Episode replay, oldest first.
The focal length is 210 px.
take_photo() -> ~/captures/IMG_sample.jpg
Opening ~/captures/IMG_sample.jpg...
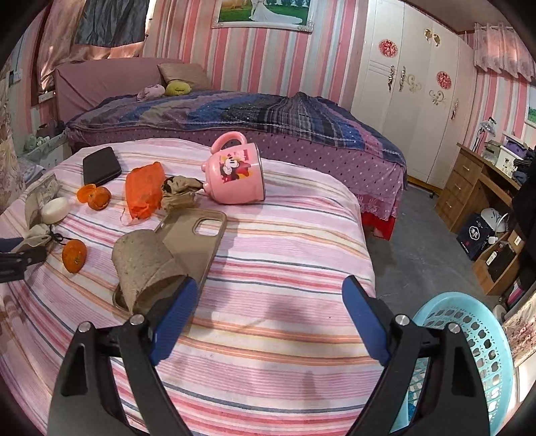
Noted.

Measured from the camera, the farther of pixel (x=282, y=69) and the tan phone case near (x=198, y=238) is pixel (x=282, y=69).
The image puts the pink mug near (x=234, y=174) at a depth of 9.2 inches.
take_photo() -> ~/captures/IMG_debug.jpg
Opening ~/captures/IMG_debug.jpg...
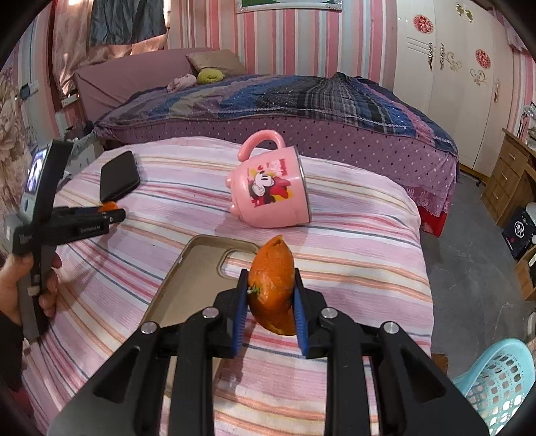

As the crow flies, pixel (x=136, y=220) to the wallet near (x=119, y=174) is 5.6 inches.
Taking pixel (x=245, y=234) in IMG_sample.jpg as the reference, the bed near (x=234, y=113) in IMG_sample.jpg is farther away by 22.7 inches.
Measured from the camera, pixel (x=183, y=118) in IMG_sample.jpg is 30.9 inches away.
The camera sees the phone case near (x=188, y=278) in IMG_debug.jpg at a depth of 6.7 inches.
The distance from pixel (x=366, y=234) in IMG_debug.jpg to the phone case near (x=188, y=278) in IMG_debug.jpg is 7.1 inches.
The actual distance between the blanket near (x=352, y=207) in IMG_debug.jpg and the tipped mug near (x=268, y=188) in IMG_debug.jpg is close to 4.3 inches.
